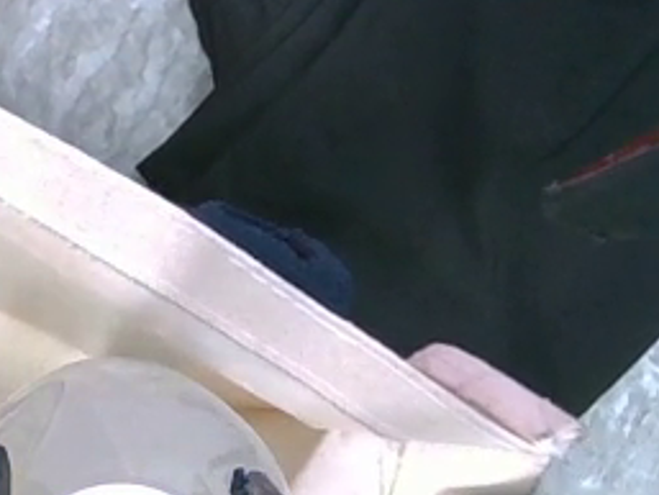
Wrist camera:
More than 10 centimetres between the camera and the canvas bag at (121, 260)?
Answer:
Yes.
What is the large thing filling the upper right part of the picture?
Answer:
It is a piece of dark, nearly black cloth that looks like a garment.
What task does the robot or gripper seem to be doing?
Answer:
Possibly packing or handling a bag
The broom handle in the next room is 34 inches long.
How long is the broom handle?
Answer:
34 inches
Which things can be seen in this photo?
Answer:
Dark cloth, a pale bag-like item, a dark blue item, a clear rounded piece and a grey mottled surface
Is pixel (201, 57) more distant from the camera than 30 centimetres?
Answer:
Yes.
